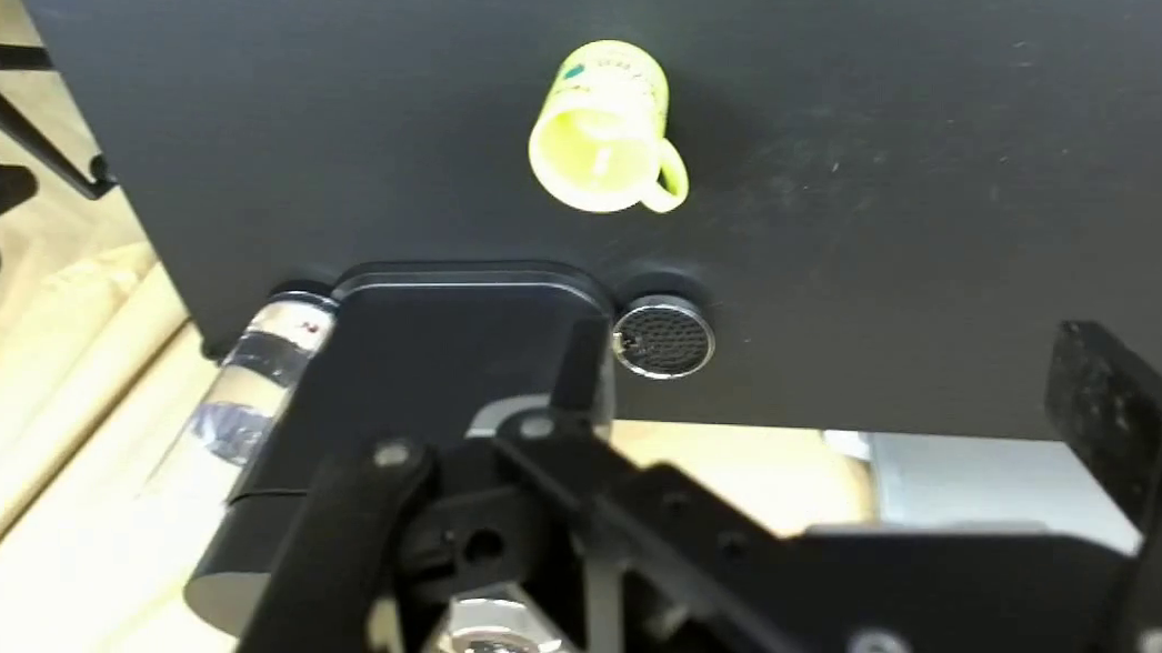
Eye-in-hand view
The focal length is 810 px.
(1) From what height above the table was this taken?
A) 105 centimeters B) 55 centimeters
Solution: B
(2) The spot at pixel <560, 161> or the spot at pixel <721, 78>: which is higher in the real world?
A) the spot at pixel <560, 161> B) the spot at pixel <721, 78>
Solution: A
